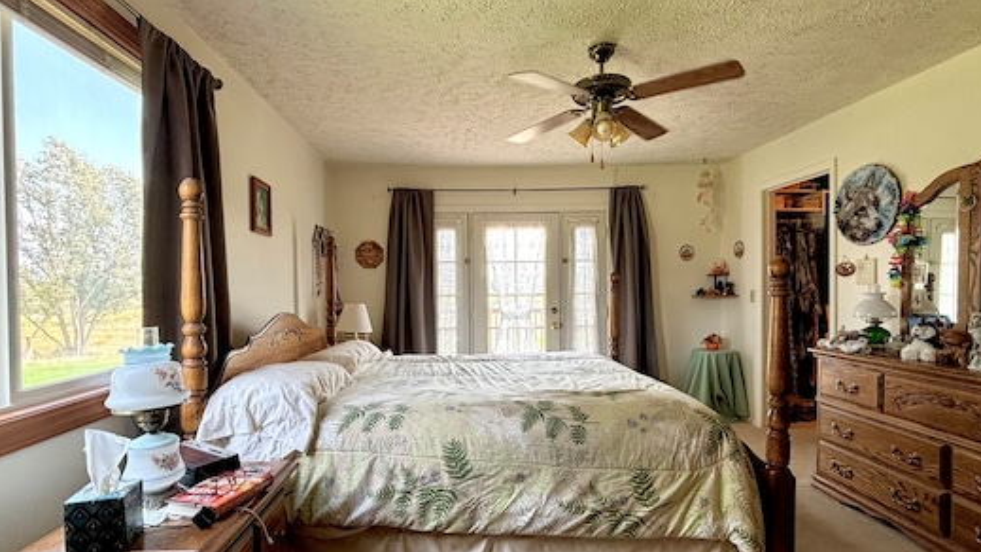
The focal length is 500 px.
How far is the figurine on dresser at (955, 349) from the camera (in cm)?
239.6
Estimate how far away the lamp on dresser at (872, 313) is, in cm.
287.3
